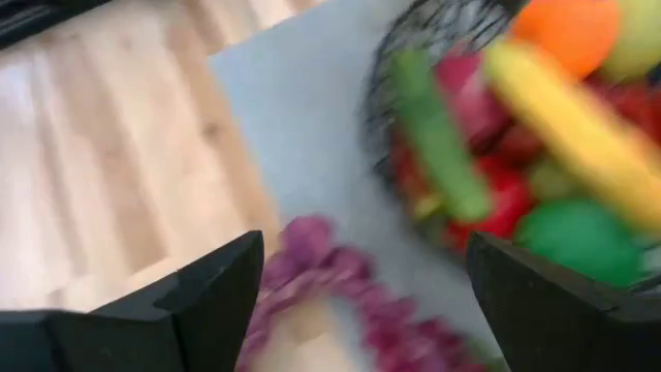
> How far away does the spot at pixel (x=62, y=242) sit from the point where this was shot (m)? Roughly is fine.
About 0.40 m from the camera.
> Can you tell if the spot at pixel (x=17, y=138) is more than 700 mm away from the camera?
no
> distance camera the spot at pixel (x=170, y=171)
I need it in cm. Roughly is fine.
That's 42 cm.
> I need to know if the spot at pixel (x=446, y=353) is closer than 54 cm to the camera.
yes
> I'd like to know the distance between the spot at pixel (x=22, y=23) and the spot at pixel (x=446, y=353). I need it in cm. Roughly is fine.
Estimated: 74 cm.
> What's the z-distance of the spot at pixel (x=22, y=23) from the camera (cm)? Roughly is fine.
About 52 cm.
